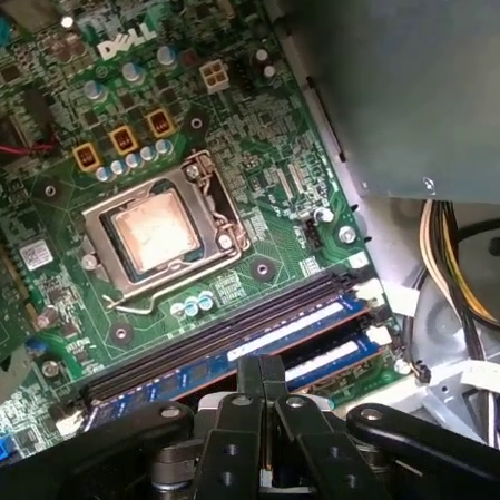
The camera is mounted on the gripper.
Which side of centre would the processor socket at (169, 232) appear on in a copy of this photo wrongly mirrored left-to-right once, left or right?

Right.

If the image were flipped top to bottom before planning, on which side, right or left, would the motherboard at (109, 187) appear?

Left.

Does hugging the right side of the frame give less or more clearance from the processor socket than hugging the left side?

More.

